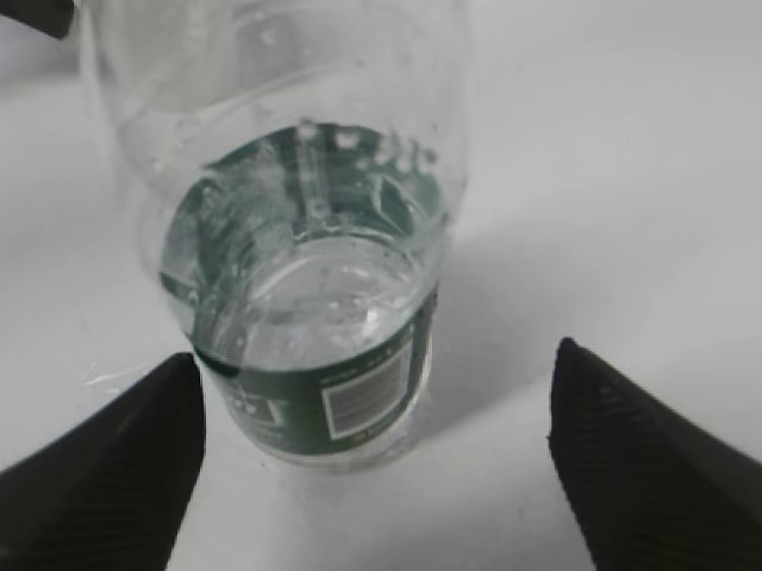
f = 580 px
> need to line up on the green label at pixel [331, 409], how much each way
left 0.010 metres and down 0.007 metres
